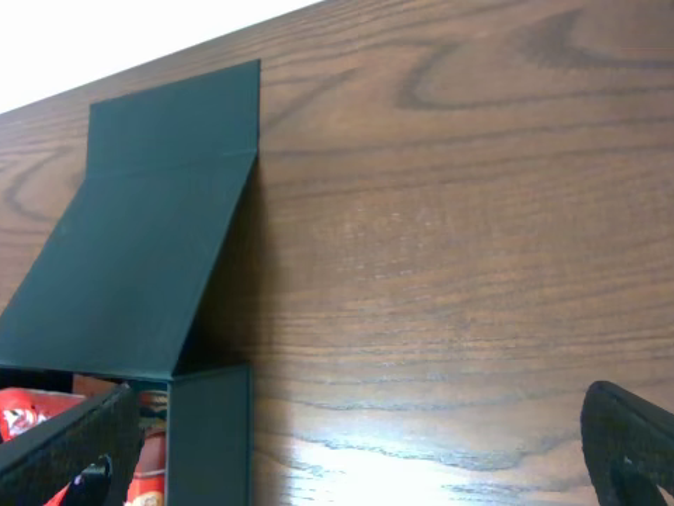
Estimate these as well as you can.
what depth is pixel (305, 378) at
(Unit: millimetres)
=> 325 millimetres
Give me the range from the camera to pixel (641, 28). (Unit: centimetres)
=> 25.3 centimetres
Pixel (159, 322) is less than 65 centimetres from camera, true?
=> Yes
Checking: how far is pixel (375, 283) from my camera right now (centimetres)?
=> 30.9 centimetres
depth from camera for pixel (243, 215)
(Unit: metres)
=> 0.363 metres
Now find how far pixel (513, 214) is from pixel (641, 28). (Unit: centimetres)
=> 12.7 centimetres
